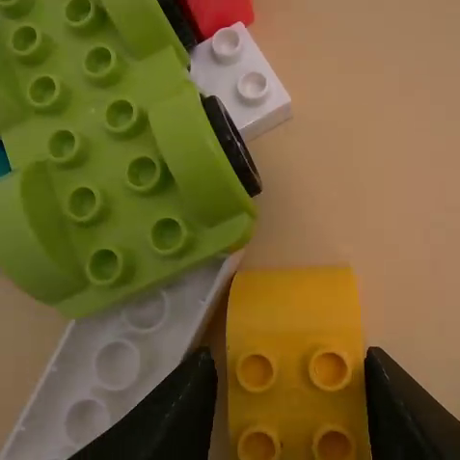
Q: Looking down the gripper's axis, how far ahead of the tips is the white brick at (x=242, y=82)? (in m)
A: 0.047 m.
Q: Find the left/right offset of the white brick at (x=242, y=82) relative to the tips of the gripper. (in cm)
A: Left 1.3 cm.
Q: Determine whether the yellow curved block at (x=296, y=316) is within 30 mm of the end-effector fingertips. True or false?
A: True.
